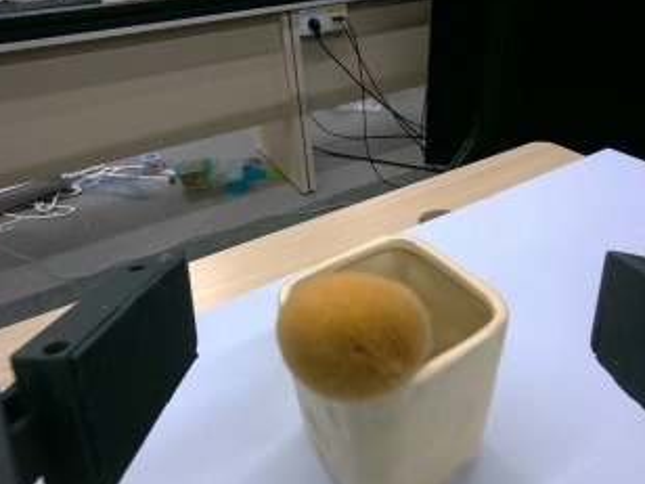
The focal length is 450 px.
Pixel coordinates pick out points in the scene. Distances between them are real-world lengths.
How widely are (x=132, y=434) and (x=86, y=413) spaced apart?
0.013m

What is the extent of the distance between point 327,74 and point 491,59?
1.815 feet

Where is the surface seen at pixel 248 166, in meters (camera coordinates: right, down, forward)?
(-0.307, -0.316, 1.924)

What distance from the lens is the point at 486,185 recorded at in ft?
1.683

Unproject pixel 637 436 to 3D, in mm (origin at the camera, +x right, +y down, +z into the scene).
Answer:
(177, 109, 240)

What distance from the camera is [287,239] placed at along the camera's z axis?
457mm

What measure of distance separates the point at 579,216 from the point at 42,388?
1.496ft

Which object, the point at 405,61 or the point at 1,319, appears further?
the point at 405,61

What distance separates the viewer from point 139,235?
1630 mm

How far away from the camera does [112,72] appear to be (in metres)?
1.288

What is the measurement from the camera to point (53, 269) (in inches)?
59.41

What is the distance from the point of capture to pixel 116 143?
1392 mm

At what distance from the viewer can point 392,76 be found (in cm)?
163.5

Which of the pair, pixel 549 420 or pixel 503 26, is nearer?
pixel 549 420

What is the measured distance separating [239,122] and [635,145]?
1.152 meters

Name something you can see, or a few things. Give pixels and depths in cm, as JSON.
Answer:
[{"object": "cup", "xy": [417, 428], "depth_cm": 17.2}]

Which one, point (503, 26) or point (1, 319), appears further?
point (1, 319)

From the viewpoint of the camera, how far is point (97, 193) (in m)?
1.898
